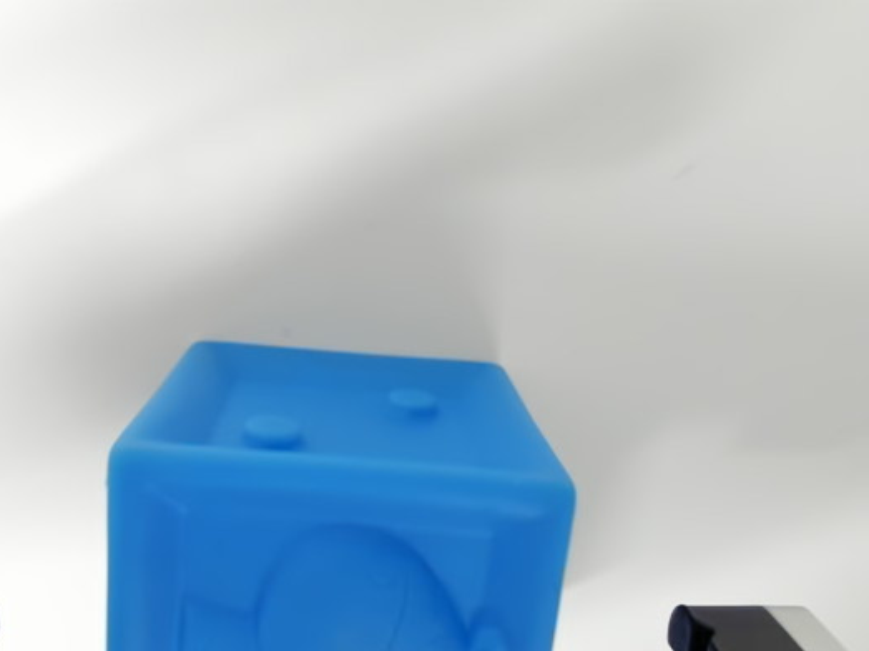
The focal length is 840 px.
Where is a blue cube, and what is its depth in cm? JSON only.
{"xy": [339, 527], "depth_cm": 9.8}
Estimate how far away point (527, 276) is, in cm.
14.0
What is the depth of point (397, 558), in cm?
9.9
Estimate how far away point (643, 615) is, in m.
0.16
